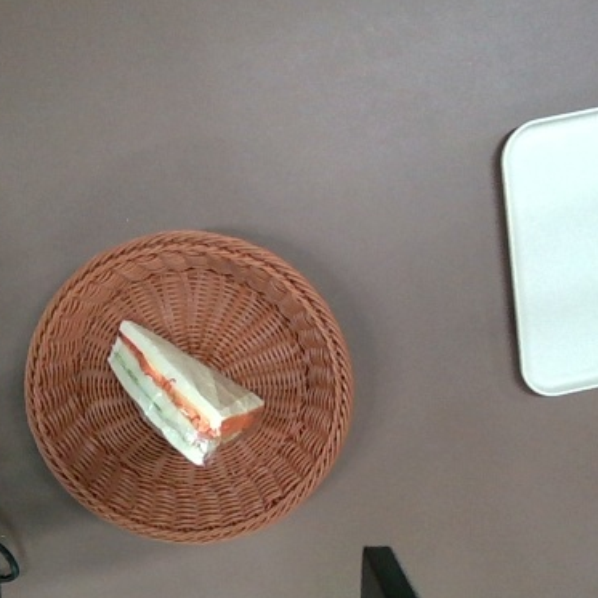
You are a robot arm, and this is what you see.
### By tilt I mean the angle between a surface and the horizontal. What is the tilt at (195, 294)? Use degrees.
3°

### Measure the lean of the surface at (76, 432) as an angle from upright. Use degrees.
38°

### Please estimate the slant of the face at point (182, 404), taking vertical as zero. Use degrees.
46°

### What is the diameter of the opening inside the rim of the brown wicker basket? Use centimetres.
27 centimeters

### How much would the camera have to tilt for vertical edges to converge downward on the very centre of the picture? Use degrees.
11°

